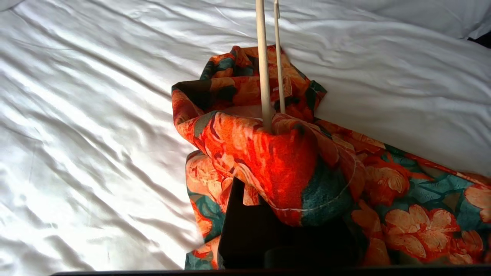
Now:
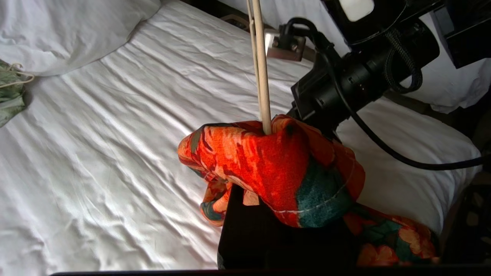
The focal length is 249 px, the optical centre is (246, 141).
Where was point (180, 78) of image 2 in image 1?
[128, 22]
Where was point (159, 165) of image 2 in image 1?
[107, 140]
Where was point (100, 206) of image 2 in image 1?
[20, 211]
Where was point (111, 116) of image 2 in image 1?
[32, 81]
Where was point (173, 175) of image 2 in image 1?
[128, 152]
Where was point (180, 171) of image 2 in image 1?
[137, 146]
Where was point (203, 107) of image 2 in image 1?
[164, 55]
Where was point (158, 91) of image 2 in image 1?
[99, 42]
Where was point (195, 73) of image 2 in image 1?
[148, 14]
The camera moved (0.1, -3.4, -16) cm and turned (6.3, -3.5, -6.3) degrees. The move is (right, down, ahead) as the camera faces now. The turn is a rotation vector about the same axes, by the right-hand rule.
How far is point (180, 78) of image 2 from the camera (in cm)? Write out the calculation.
Match in image 1: (128, 22)
Lens distortion: small
Without the rotation = (128, 22) rotated by (-6.3, 3.5, 6.3) degrees = (162, 46)
Shift in y = 46 − 78 = -32 px
Pixels from centre = 46 − 141 = -95 px
Depth = (focal length × move down − pixels from centre × move ahead) / shift = (249 × (-3.4) − (-95) × (-16)) / (-32) = (-846.6 − 1520) / (-32) = -2366.6 / (-32) = 74.0 cm
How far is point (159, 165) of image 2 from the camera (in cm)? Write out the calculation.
Match in image 1: (107, 140)
Lens distortion: small
Without the rotation = (107, 140) rotated by (-6.3, 3.5, 6.3) degrees = (125, 153)
Shift in x = 125 − 159 = -34 px
Pixels from centre = 125 − 246 = -121 px
Depth = (focal length × move right − pixels from centre × move ahead) / shift = (249 × 0.1 − (-121) × (-16)) / (-34) = (24.9 − 1936) / (-34) = -1911.1 / (-34) = 56.2 cm
